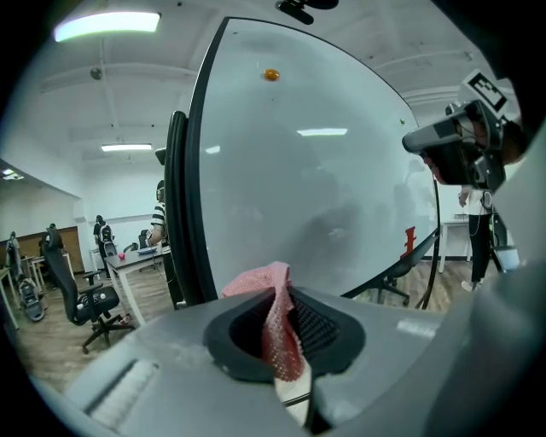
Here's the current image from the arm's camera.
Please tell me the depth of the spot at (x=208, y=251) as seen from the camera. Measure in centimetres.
About 14.3 cm.
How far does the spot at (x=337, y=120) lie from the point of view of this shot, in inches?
About 8.1 in.
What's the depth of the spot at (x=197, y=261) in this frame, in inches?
About 5.3 in.
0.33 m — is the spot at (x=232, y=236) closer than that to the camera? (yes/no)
Yes.
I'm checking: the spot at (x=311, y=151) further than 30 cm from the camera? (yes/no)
No.
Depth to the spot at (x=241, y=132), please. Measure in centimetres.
About 15.3 cm.
